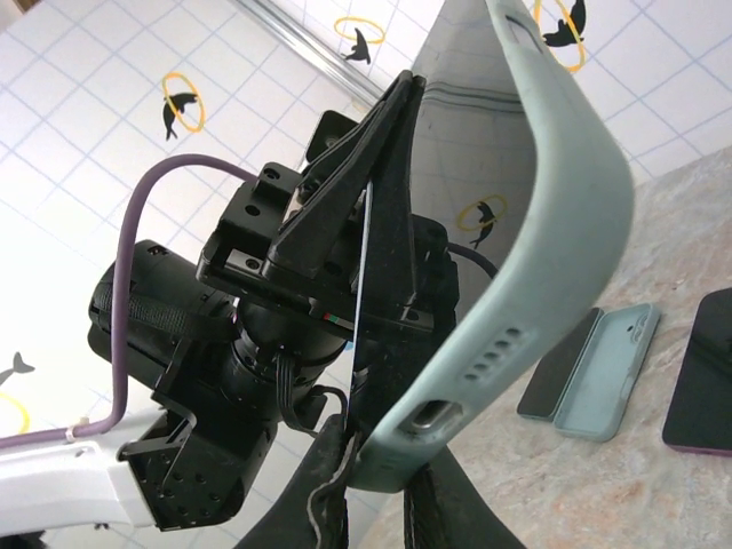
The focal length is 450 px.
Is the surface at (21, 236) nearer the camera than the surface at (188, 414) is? No
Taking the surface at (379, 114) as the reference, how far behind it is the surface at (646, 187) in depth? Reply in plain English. My estimate is 469 millimeters.
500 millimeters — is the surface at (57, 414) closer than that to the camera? No
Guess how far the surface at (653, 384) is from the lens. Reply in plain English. Close to 387 millimeters.
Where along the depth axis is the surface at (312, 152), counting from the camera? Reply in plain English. Estimated at 241 millimeters.
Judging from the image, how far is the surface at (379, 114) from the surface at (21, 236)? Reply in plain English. About 749 millimeters, straight-line.
